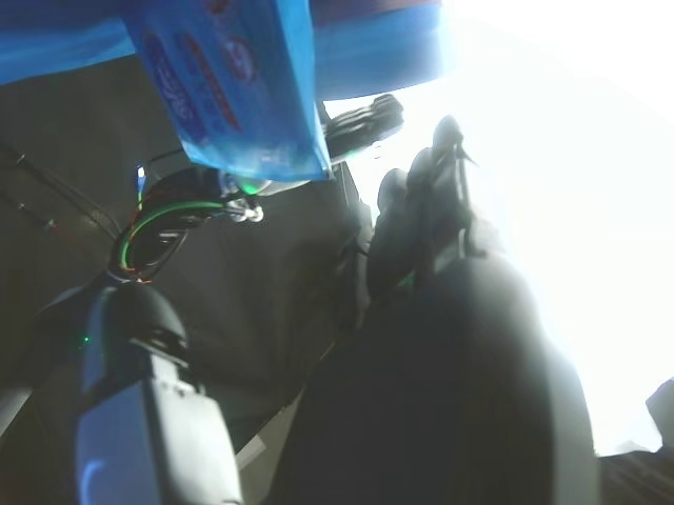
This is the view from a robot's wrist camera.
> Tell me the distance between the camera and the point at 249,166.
Approximately 15.0 centimetres.
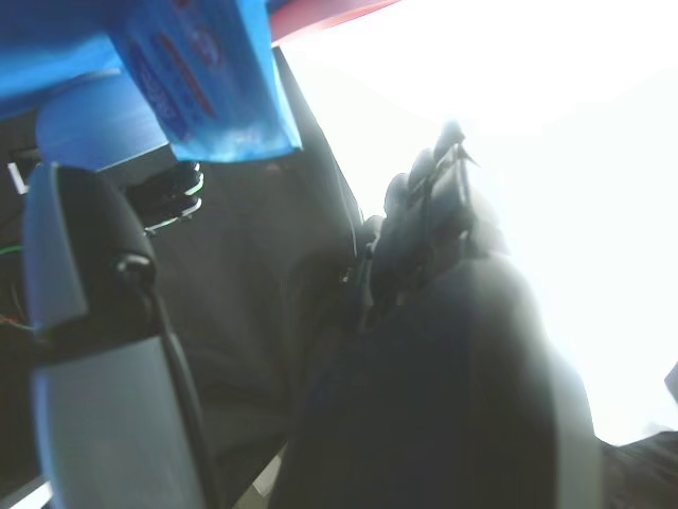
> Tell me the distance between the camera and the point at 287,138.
Approximately 14.3 centimetres.
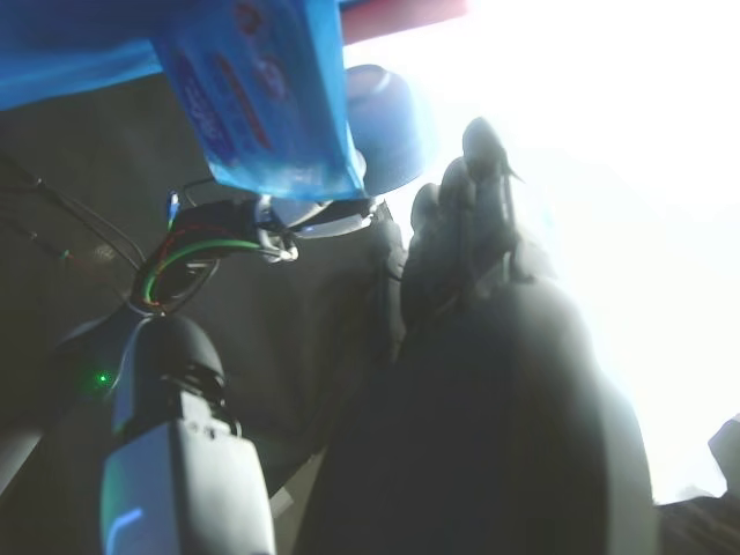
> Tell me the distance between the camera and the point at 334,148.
Approximately 13.4 centimetres.
